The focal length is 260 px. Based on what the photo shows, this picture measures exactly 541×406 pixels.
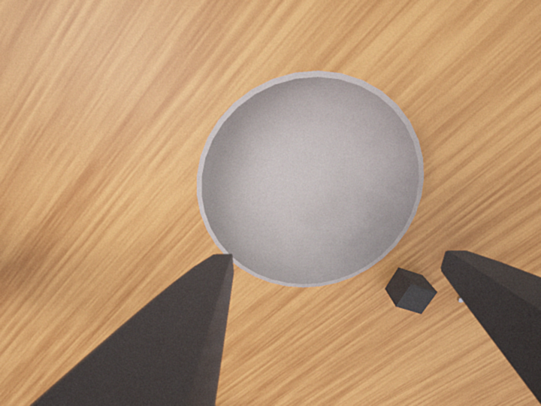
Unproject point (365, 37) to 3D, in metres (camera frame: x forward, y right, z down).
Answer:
(0.169, 0.061, -0.106)

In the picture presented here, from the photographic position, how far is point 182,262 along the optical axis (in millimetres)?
230

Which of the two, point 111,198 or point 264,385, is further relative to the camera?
point 264,385

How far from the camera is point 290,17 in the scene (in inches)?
6.47

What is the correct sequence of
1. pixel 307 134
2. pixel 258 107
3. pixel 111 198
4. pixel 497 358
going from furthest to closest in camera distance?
pixel 497 358
pixel 111 198
pixel 307 134
pixel 258 107

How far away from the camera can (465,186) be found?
206 mm

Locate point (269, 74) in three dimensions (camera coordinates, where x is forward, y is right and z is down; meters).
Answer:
(0.176, -0.001, -0.086)

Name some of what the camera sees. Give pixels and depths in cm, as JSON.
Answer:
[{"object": "block", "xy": [410, 291], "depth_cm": 21.2}, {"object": "bowl", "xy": [309, 179], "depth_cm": 19.9}]

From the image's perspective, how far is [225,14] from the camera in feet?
0.537

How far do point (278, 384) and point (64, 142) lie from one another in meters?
0.306

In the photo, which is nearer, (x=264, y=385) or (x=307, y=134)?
(x=307, y=134)

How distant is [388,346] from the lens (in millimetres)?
268

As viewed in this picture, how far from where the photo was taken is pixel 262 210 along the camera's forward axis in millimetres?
208

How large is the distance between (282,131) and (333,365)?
9.77 inches

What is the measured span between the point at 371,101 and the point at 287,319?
204 millimetres

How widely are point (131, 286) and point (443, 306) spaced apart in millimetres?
292

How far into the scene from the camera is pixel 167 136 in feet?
0.624

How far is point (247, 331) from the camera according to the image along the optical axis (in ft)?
0.850
